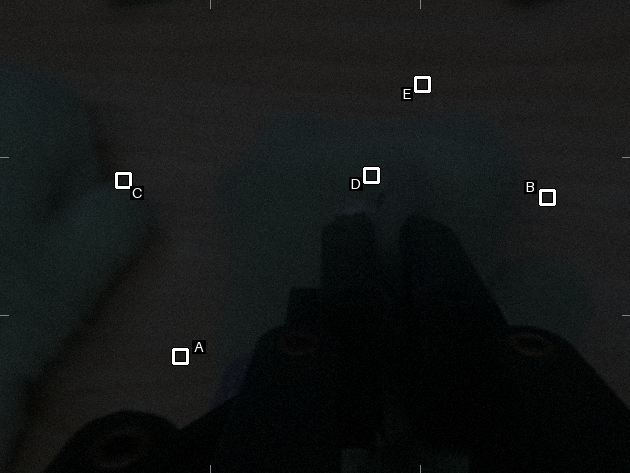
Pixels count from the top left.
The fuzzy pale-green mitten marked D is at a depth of 9 cm.
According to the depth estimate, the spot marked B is 14 cm from the camera.
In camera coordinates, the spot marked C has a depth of 15 cm.
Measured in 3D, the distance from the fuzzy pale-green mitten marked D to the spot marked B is 8 cm.
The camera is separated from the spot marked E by 16 cm.
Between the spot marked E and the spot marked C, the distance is 9 cm.
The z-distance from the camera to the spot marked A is 13 cm.
